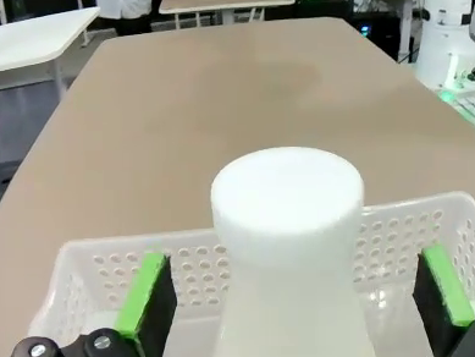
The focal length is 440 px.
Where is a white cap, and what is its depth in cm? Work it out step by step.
Location: (286, 203)
Edges: (212, 203), (362, 210)
Apparent span = sqrt((362 - 212)^2 + (210 - 203)^2) = 150 px
True span ≈ 4.8 cm
Depth = focal length * true span / apparent span = 440 * 4.8 / 150 = 14.1 cm
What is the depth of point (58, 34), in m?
1.112
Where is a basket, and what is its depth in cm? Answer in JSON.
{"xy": [95, 268], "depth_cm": 26.5}
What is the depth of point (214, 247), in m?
0.277
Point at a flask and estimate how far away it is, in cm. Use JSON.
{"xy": [293, 350], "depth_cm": 14.7}
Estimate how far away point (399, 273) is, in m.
0.320
